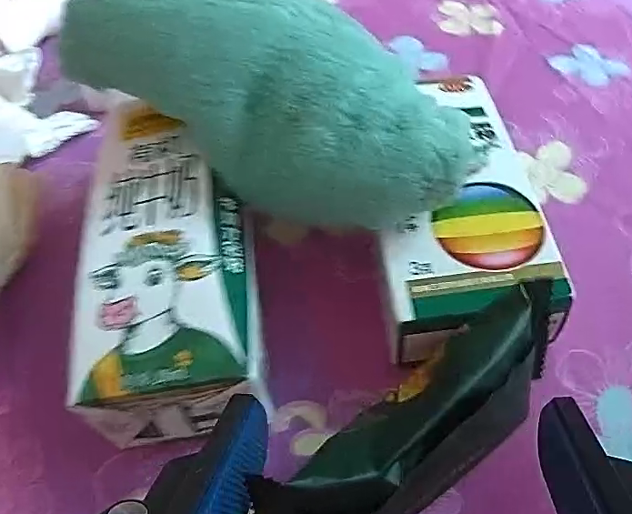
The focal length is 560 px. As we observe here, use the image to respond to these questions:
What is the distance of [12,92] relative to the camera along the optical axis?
230mm

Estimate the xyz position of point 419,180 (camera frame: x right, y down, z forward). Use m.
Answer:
(0.026, -0.019, 0.138)

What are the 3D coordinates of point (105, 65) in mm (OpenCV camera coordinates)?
(-62, -55, 149)

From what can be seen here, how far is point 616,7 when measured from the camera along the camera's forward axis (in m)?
0.287

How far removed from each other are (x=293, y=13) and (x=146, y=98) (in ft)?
0.161

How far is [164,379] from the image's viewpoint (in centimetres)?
12.4

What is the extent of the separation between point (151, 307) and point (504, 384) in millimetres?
86

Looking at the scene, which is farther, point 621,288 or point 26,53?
point 26,53

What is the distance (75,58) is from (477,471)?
0.166 meters

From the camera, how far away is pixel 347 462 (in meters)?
0.106

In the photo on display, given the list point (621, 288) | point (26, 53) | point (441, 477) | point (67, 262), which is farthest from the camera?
point (26, 53)

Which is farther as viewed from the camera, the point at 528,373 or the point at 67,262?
the point at 67,262

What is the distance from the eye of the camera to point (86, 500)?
0.468ft

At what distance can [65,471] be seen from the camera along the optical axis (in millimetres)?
149

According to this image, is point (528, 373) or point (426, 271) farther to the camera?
point (426, 271)

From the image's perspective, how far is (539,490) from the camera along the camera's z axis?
133 mm

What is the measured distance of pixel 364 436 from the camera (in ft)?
0.361

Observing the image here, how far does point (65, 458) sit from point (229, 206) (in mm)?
91

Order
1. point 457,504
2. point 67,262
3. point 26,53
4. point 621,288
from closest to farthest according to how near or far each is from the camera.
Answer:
point 457,504
point 621,288
point 67,262
point 26,53

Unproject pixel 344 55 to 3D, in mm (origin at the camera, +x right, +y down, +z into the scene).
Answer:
(6, -50, 133)

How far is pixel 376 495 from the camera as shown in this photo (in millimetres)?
101

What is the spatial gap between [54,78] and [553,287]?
10.70 inches

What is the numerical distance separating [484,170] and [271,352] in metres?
0.086
